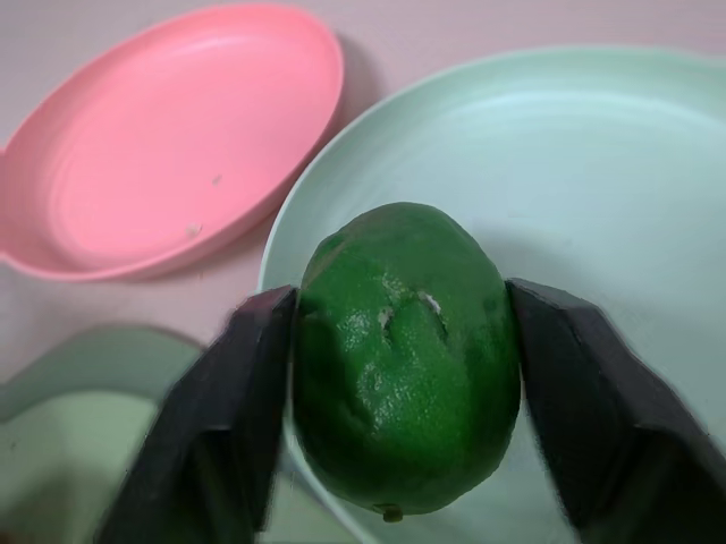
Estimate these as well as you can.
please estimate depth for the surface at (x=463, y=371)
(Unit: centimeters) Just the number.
8

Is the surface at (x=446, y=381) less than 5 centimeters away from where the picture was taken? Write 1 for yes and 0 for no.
0

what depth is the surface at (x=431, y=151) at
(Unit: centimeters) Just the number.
19

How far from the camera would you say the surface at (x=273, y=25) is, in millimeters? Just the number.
258

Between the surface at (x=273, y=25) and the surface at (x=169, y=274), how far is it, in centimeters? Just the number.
16

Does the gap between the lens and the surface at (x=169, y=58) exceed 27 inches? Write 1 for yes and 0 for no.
0

